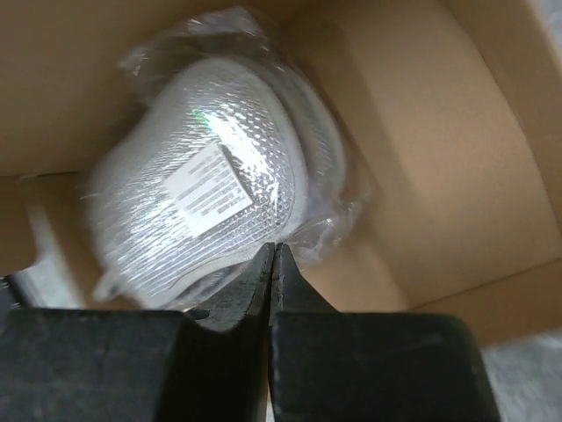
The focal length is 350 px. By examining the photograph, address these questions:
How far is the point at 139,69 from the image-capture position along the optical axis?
171mm

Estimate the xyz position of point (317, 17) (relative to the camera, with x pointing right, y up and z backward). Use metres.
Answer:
(0.017, 0.106, -0.190)

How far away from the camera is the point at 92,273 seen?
215 mm

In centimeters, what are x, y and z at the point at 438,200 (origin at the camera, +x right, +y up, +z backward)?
(8.0, 0.4, -18.2)

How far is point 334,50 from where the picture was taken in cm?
18.9

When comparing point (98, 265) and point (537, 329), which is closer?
point (537, 329)

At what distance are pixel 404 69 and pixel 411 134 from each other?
0.034 m

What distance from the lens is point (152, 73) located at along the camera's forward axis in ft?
0.568

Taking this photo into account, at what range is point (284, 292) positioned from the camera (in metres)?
0.091

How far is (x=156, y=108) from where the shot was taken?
0.181 metres

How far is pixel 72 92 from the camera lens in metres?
0.169

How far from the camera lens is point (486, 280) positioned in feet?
0.586

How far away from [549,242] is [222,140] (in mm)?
165

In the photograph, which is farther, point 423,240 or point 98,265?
point 98,265

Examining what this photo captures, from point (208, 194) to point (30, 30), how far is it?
94 millimetres

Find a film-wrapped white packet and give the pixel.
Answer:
(212, 185)

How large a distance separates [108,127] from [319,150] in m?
0.133

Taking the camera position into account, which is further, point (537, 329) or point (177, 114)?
point (177, 114)
